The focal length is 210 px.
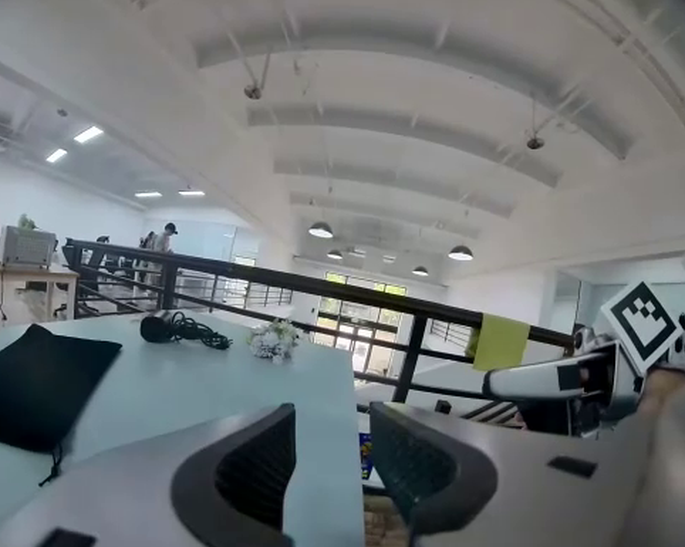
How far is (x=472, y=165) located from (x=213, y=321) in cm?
455.6

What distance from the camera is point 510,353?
87.4 centimetres

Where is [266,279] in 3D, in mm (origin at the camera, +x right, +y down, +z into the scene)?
(-367, 23, 998)

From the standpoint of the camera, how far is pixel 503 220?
15.217 feet

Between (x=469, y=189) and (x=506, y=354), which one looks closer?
(x=506, y=354)

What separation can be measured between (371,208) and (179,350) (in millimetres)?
5801

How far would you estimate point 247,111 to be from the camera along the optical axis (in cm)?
319.2

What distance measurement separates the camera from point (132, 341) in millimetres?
375

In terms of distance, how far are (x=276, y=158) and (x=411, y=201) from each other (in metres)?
3.281

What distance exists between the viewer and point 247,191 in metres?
4.149

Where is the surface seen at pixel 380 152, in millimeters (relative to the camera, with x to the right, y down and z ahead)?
(727, -2318, 3883)

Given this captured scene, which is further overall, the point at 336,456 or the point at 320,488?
the point at 336,456

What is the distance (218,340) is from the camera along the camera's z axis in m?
0.518

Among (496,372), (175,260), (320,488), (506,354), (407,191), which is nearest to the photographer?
(496,372)

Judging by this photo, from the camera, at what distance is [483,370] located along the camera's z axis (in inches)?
34.24

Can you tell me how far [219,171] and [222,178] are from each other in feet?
0.472

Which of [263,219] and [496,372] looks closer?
[496,372]

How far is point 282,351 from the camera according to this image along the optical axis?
0.546 m

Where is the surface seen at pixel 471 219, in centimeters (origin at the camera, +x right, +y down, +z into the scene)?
(324.9, -142.8, 503.5)

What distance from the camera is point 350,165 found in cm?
441.3

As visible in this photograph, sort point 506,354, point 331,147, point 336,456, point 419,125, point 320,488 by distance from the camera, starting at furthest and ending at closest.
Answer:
1. point 331,147
2. point 419,125
3. point 506,354
4. point 336,456
5. point 320,488

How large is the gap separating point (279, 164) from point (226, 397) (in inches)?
210.01

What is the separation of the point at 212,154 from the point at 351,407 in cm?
393.2
